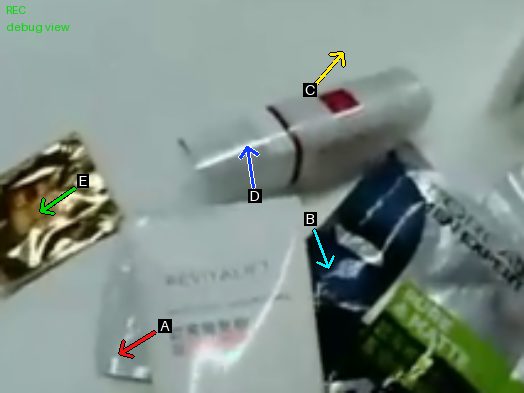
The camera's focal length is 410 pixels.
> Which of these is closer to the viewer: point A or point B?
point A
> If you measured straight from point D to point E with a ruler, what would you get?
approx. 0.09 m
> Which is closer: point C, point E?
point E
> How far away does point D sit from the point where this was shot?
approx. 0.16 m
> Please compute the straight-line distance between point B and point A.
approx. 0.08 m
